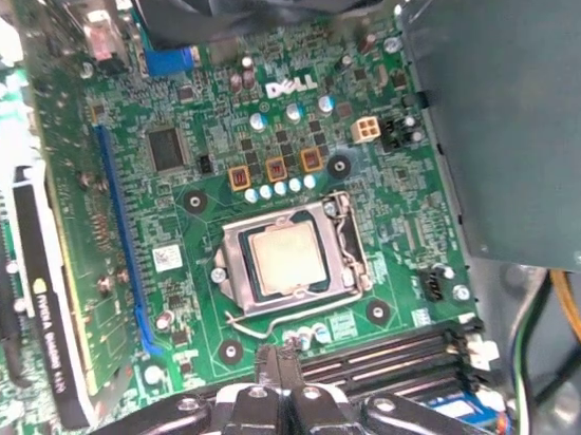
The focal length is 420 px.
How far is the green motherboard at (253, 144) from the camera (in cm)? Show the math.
Actual size ≈ 21.7 cm
Edges: (2, 218), (417, 97)
Size in pixels = √((417 - 2)² + (218 - 97)²) = 432 px
Distance from the camera = focal length · actual size / size in pixels = 420 · 21.7 / 432 = 21.1 cm
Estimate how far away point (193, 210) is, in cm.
21.0
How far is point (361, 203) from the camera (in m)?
0.21
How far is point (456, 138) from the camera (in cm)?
21.1
